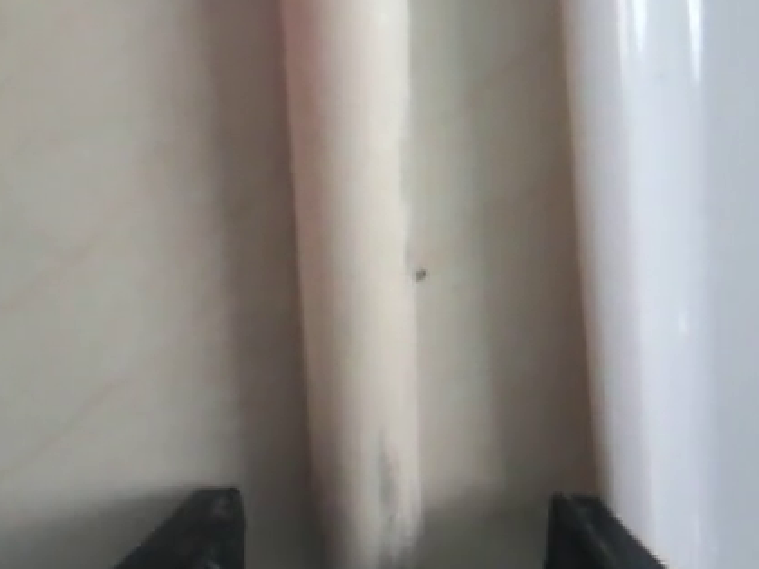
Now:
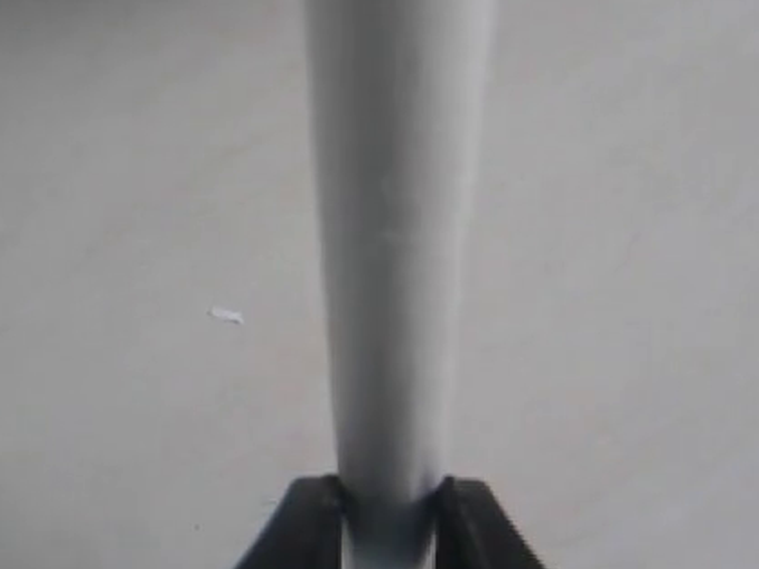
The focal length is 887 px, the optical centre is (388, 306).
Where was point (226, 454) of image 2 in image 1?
out of view
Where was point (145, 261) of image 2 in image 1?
out of view
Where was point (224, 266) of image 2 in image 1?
out of view
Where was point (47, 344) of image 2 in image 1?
out of view
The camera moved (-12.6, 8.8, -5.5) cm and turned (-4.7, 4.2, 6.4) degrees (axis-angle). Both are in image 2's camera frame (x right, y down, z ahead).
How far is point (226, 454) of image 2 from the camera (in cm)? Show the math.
In image 1: out of view, so can't triangulate
Depth by eye ≈ 19.7 cm
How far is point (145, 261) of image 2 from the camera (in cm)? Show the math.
In image 1: out of view, so can't triangulate
Depth by eye ≈ 17.4 cm
